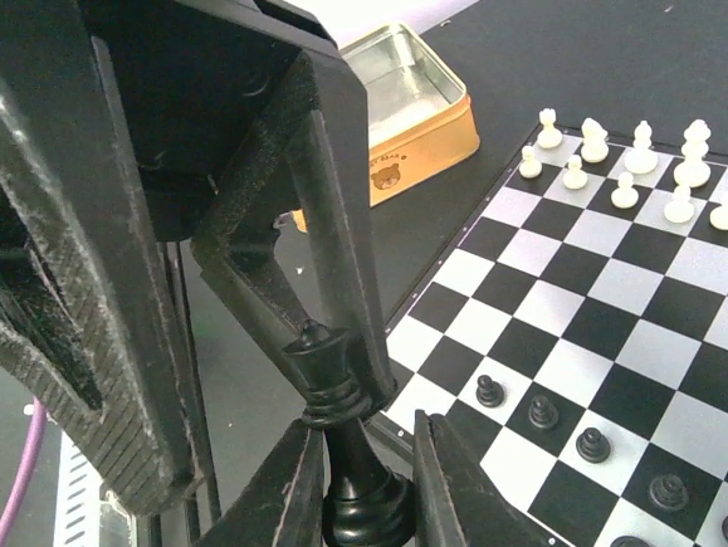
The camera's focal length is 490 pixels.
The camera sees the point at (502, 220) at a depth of 35.8 centimeters.
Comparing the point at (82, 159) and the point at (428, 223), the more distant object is the point at (428, 223).
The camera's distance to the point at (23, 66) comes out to 5.9 centimeters.
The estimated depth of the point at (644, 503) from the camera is 23.1 centimeters.
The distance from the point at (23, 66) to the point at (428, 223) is 35.7 centimeters.
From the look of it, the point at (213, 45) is 9.6 centimeters from the camera.
